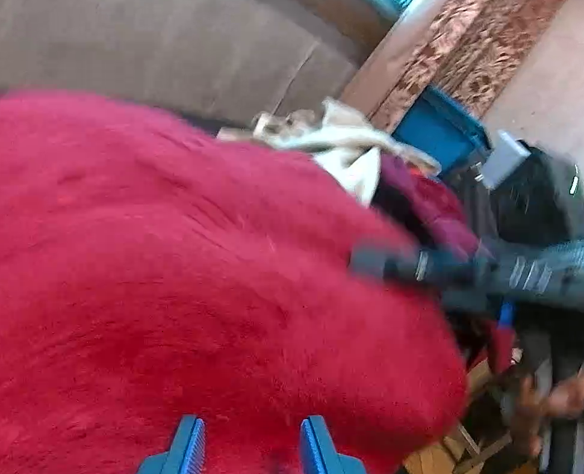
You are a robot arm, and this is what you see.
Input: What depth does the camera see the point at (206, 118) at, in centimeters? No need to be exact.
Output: Around 63cm
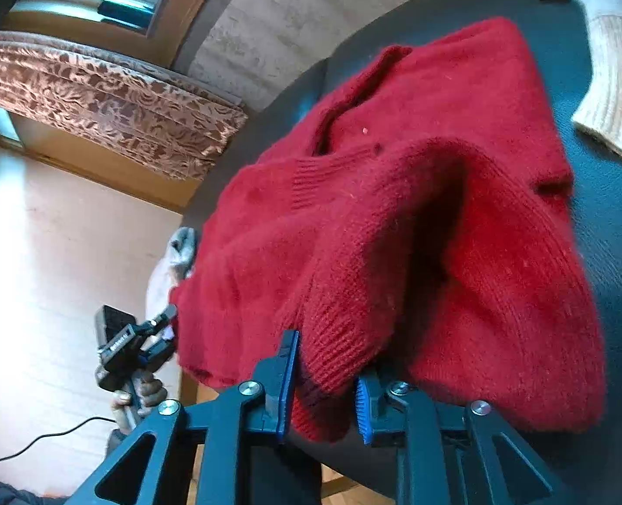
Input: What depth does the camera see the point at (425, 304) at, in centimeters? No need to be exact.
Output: Around 11cm
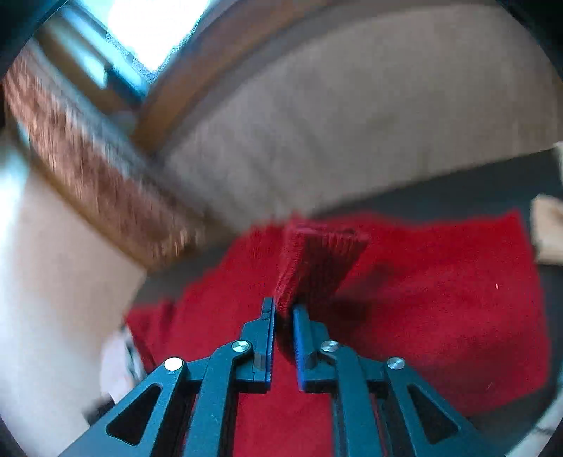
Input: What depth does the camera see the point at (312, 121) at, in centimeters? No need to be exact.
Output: Around 42cm
